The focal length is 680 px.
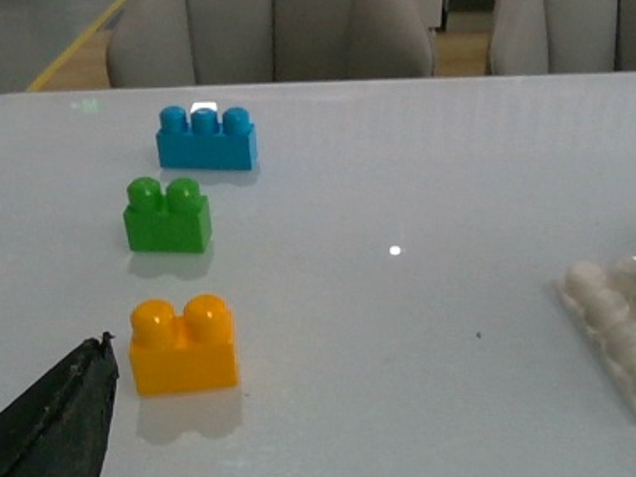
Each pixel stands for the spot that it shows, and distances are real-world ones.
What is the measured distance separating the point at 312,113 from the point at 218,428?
46.5 cm

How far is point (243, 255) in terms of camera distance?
21.76 inches

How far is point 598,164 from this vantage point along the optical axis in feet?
2.215

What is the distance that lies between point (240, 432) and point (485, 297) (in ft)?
0.684

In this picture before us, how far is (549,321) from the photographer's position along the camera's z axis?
0.480 m

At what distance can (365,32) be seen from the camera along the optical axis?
3.331 feet

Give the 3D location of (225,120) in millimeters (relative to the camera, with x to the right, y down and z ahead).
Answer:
(-91, -115, 649)

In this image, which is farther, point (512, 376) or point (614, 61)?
point (614, 61)

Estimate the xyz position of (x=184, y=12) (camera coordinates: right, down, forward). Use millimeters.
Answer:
(-205, -348, 1010)

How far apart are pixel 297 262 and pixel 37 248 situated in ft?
0.731

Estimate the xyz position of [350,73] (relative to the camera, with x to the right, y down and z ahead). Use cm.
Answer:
(5.0, -26.1, 104.7)

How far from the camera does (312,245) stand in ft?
1.847

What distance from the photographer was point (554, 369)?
442 millimetres

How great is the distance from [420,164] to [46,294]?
0.372m

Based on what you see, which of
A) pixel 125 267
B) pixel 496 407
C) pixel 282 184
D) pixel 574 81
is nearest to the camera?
pixel 496 407

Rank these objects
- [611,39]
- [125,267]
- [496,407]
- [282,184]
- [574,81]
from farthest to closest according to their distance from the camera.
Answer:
[611,39] > [574,81] > [282,184] > [125,267] > [496,407]

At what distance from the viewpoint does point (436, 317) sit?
0.486m

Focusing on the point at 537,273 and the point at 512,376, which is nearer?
the point at 512,376

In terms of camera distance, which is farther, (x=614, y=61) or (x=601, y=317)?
(x=614, y=61)

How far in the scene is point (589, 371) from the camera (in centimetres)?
43.9

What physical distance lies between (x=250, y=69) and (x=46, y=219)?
0.542 m

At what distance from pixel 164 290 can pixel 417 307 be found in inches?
7.51

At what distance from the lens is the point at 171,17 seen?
0.996 m
